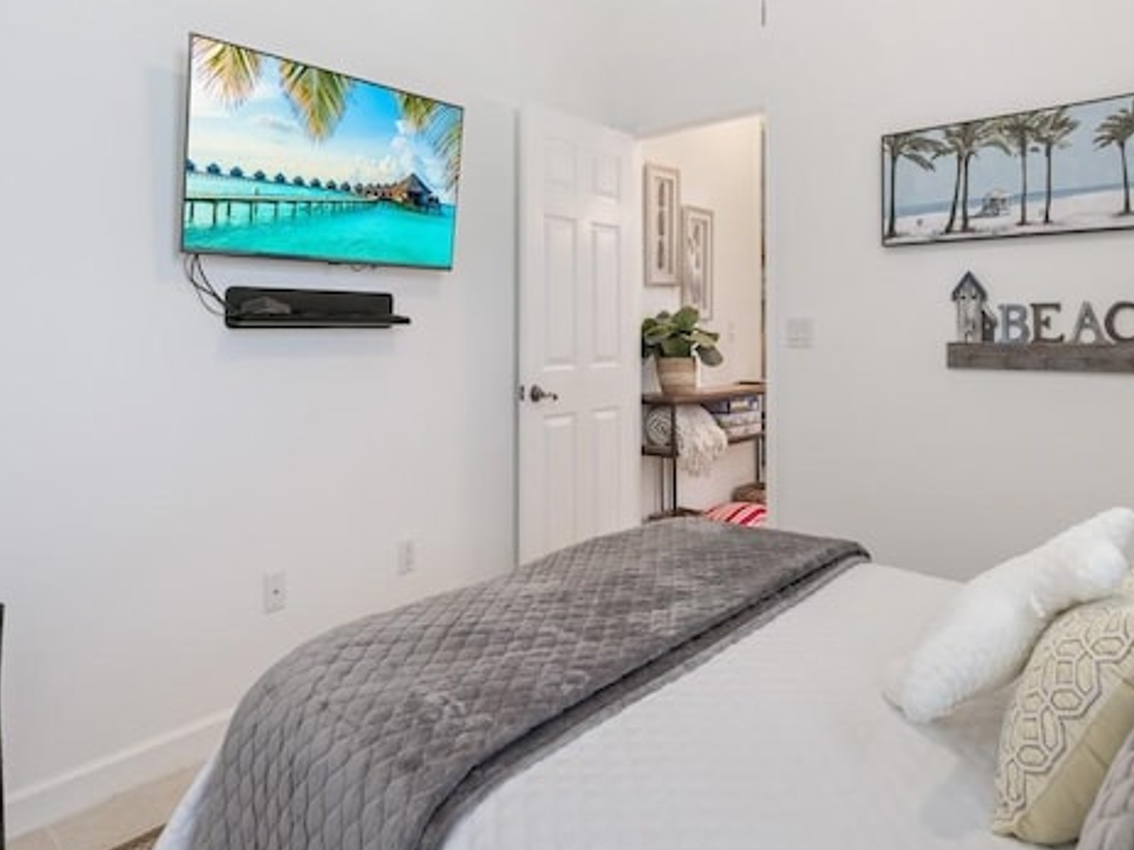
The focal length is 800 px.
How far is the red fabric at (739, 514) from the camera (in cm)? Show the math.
Edge pixels: (704, 512), (767, 518)
Physical size ≈ 37.3 cm
Size in the image = √((767 - 704)² + (518 - 512)²) = 63 px
Distance = focal length × physical size / size in the image = 800 × 37.3 / 63 = 473.7 cm
